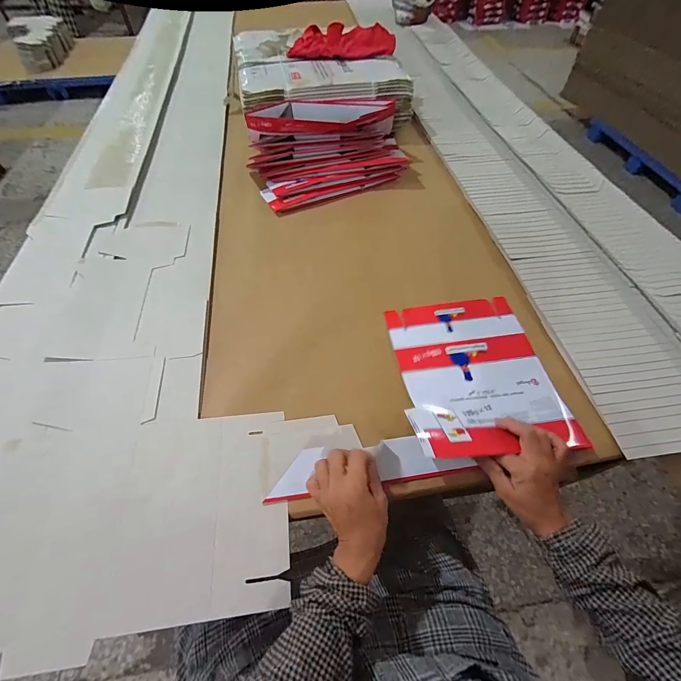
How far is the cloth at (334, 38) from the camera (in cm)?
99.2
